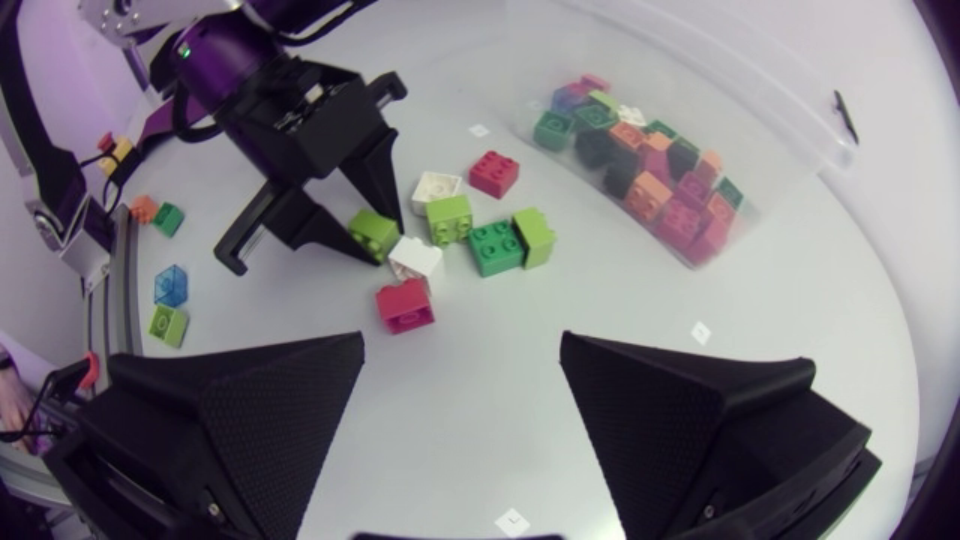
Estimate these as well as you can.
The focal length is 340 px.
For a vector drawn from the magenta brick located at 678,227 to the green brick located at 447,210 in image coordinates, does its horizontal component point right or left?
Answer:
left
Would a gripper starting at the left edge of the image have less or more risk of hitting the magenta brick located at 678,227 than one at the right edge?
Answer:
less
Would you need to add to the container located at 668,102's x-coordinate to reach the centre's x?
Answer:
no
